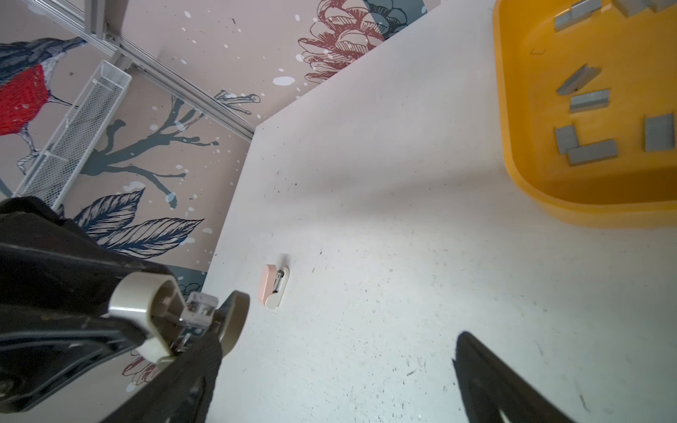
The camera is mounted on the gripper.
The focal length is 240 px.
Q1. If the gripper moves 20 cm in the direction it points, is it still short of the yellow tray at (612, 197), or not?
A1. nope

Q2. In this wrist-cam shot, is the yellow tray at (612, 197) on the left or the right side of the fingers?
A2. right

Q3. How much should the hand move up or down, in its own frame, to line up with the yellow tray at (612, 197)?
A3. up: 1.4 cm

